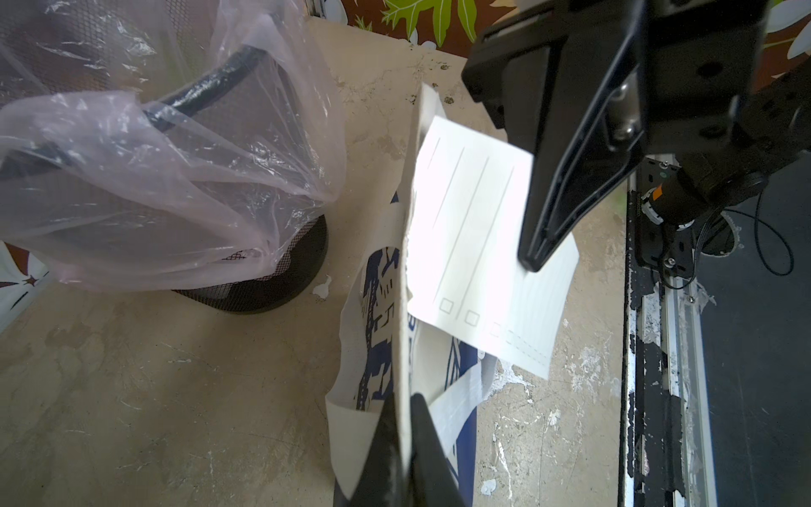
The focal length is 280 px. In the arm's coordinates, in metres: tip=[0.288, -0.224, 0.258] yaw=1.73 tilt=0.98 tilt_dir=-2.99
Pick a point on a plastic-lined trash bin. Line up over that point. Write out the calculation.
Plastic-lined trash bin: pixel (173, 150)
Spot straight below the gripper: (402, 418)
Error right in the image: about -0.100 m
Error up in the image: about 0.095 m
Image right, in the arm's axes = (cos(yaw), sin(yaw)) = (cos(1.73), sin(1.73)) = (-0.159, 0.987)
Image up, in the arm's axes = (-sin(yaw), cos(yaw)) = (-0.987, -0.159)
Move = error right * image right + error up * image up = -0.100 * (-0.159, 0.987) + 0.095 * (-0.987, -0.159) = (-0.078, -0.114) m
New position = tip + move = (0.288, -0.224) + (-0.078, -0.114) = (0.210, -0.338) m
Distance to move = sqrt((-0.078)^2 + (-0.114)^2) = 0.138 m
Lined up before moving (within 0.02 m)? 0.138 >= 0.02, so no
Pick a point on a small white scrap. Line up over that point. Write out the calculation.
Small white scrap: pixel (322, 289)
Spot straight below the gripper: (402, 418)
Error right in the image: about -0.103 m
Error up in the image: about 0.139 m
Image right, in the arm's axes = (cos(yaw), sin(yaw)) = (cos(1.73), sin(1.73)) = (-0.159, 0.987)
Image up, in the arm's axes = (-sin(yaw), cos(yaw)) = (-0.987, -0.159)
Move = error right * image right + error up * image up = -0.103 * (-0.159, 0.987) + 0.139 * (-0.987, -0.159) = (-0.121, -0.124) m
New position = tip + move = (0.288, -0.224) + (-0.121, -0.124) = (0.167, -0.348) m
Distance to move = sqrt((-0.121)^2 + (-0.124)^2) = 0.173 m
Lined up before moving (within 0.02 m)? 0.173 >= 0.02, so no
